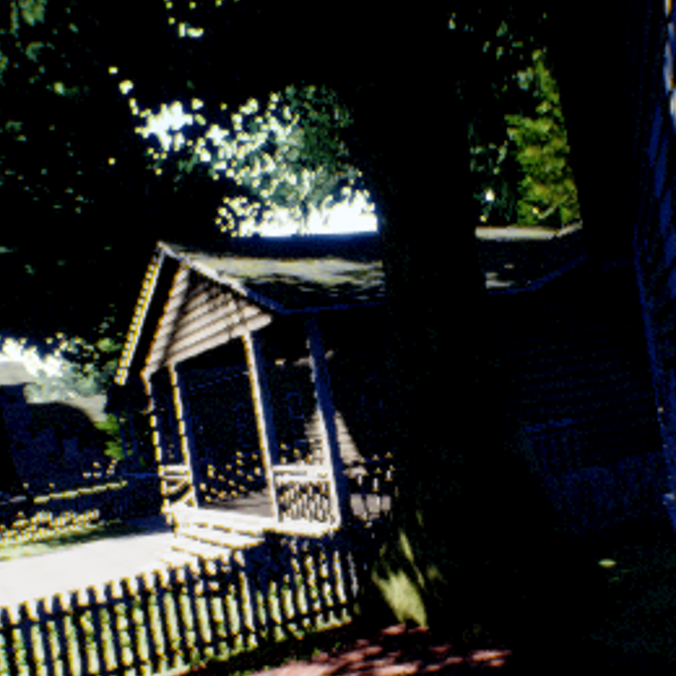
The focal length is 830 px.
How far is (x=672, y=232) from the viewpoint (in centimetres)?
526

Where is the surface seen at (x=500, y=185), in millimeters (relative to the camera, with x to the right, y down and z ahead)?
(9827, -8938, 49967)

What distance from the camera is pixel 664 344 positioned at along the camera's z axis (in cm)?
764

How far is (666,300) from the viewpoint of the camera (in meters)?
6.52

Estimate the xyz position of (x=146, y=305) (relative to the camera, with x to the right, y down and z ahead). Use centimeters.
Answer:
(-418, -66, 1885)

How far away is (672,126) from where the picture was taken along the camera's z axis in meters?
4.39

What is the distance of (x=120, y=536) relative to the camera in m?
25.5

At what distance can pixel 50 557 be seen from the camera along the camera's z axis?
23.3 metres

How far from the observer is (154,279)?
18.1 meters

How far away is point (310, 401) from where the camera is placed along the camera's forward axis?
2498cm

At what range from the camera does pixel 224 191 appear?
43496mm

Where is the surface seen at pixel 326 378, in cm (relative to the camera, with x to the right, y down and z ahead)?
(-15, 65, 1267)
